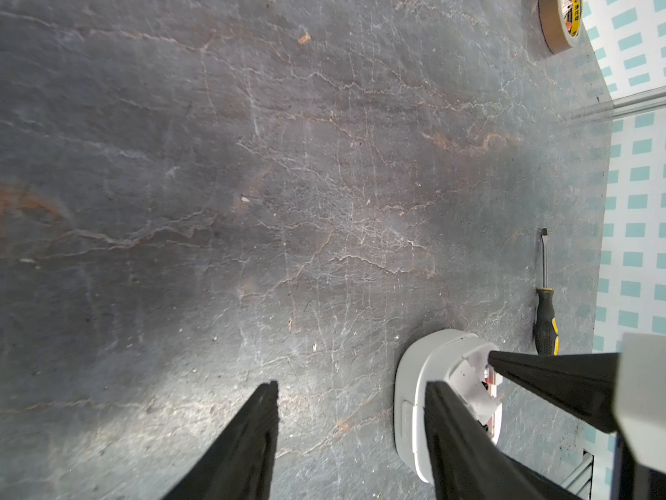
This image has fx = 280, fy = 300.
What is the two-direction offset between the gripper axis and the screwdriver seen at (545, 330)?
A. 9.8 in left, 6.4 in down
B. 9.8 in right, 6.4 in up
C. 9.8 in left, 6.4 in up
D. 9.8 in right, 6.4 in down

D.

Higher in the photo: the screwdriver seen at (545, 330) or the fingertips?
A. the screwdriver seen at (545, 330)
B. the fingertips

A.

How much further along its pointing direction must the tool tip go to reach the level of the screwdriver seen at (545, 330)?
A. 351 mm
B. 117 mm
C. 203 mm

C.

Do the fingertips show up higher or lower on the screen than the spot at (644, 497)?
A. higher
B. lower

A.

